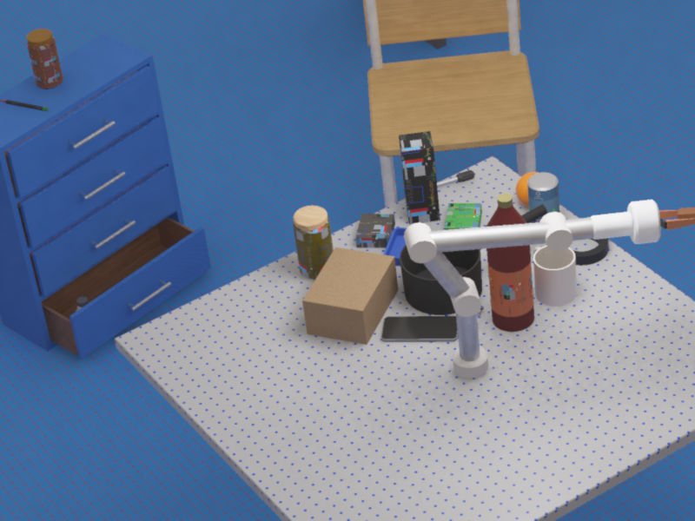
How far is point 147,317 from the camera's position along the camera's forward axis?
577.9 cm

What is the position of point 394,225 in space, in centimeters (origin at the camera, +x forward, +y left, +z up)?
(464.8, -10.5, 7.8)

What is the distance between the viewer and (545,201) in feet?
14.814

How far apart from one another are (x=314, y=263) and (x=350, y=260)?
4.28 inches

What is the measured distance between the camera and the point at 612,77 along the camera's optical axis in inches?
255.07

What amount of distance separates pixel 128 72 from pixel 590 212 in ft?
4.517

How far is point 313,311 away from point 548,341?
487mm

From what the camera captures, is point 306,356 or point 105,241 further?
point 105,241

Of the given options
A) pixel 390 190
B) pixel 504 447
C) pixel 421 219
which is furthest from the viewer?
pixel 390 190

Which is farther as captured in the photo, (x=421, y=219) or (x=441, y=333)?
(x=421, y=219)

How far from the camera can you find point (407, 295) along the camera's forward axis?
14.484 ft

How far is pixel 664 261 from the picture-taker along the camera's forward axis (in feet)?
18.827

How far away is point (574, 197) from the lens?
601.2 centimetres

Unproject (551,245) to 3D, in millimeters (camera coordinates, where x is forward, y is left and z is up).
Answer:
(4063, -393, 29)

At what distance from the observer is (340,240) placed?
4.627 meters

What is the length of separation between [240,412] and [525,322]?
0.614 m

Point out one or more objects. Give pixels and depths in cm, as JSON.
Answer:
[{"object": "jar", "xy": [312, 240], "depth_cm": 445.6}]

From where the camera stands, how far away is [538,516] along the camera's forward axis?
3897mm
